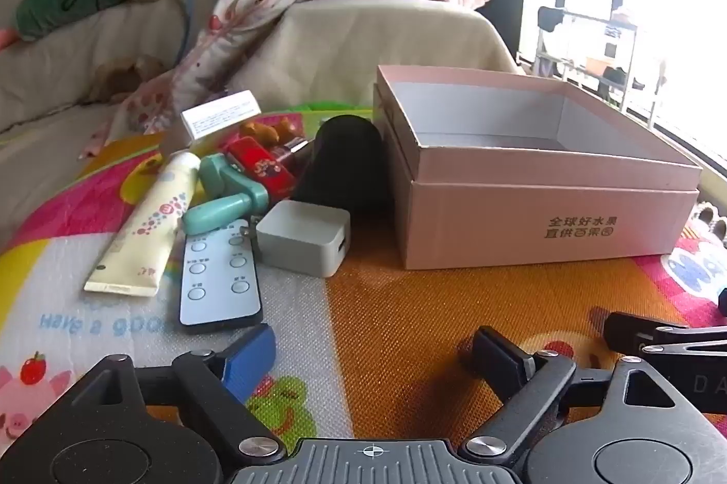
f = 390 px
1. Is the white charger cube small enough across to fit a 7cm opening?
yes
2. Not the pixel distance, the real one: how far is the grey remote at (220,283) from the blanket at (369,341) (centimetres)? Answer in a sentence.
The actual distance between the grey remote at (220,283) and the blanket at (369,341) is close to 7.8cm.
